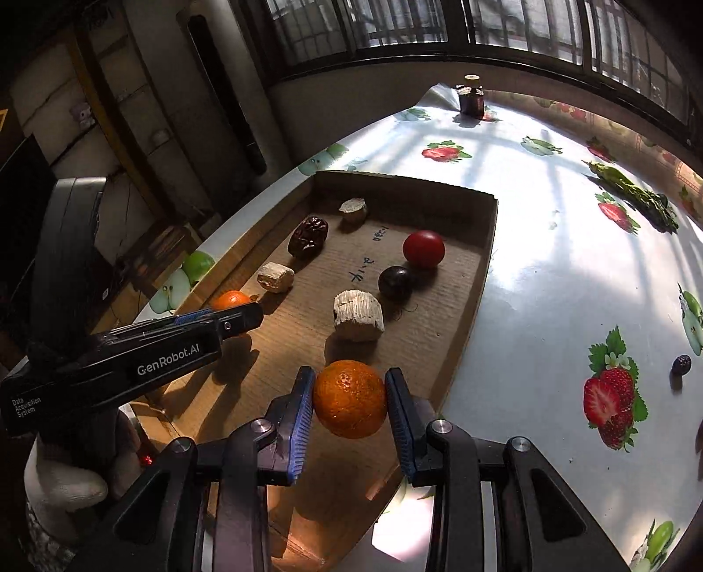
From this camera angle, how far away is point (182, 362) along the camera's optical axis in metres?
0.093

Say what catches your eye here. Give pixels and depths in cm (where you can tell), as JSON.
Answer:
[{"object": "white table", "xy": [549, 273], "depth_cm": 17.6}, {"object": "small dark jar", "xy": [471, 95], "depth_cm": 38.4}, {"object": "dark date", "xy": [681, 364]}]

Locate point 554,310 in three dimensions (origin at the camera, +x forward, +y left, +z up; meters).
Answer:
(0.158, -0.154, -0.005)

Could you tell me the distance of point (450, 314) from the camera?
178mm

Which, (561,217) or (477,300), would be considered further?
(561,217)

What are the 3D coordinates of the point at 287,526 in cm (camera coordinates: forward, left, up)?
(11.6, 3.6, -13.2)

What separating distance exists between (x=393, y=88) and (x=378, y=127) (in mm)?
1005

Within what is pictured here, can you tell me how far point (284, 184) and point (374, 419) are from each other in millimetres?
300

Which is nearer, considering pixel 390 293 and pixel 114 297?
pixel 390 293

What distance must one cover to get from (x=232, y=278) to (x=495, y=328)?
223mm

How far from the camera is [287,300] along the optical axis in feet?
0.710

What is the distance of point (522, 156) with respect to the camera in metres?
0.292

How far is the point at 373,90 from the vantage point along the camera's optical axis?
3.537 ft

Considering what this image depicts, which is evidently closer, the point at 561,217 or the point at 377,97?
the point at 561,217

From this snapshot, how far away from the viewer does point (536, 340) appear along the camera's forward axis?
151mm

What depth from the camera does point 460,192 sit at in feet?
0.676

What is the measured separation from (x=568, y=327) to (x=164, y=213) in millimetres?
2070

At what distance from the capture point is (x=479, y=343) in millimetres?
162
